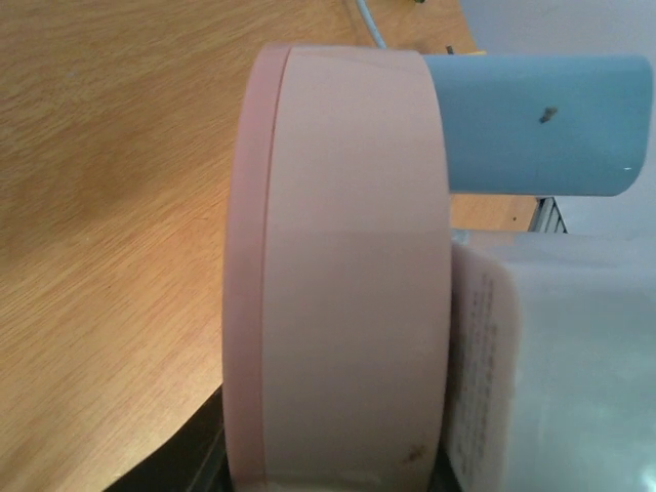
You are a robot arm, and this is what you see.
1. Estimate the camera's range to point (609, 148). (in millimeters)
71 millimeters
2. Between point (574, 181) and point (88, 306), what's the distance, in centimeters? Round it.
20 centimeters
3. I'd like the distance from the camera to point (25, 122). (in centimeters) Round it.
18 centimeters
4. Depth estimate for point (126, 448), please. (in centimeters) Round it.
19 centimeters
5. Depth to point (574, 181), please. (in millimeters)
75 millimeters
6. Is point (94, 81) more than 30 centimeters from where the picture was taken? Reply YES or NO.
NO
